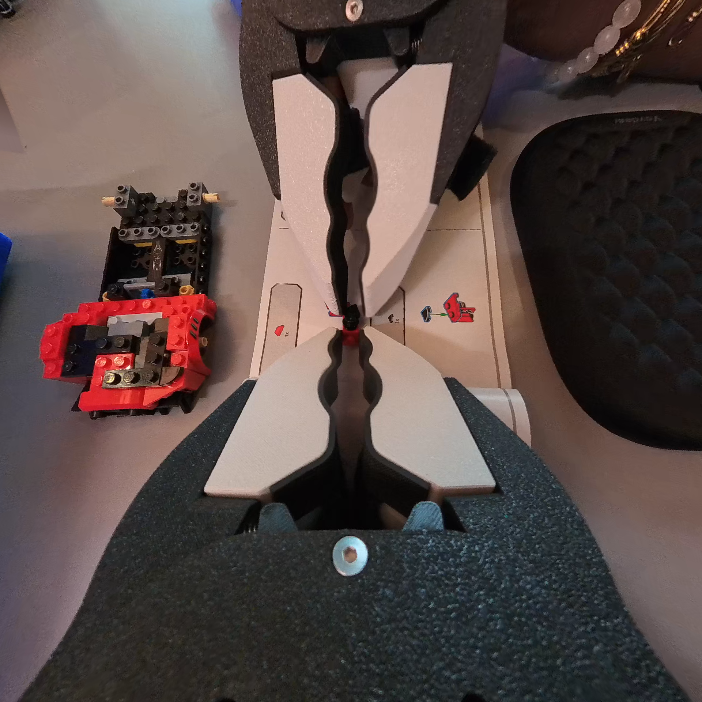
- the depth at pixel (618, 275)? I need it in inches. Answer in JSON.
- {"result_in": 5.4}
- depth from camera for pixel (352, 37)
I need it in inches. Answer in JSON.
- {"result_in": 4.0}
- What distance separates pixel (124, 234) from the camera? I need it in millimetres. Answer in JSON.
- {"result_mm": 165}
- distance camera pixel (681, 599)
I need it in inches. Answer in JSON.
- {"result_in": 4.5}
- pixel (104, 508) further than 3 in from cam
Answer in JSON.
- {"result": true}
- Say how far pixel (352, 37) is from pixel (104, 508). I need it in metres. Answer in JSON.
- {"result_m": 0.214}
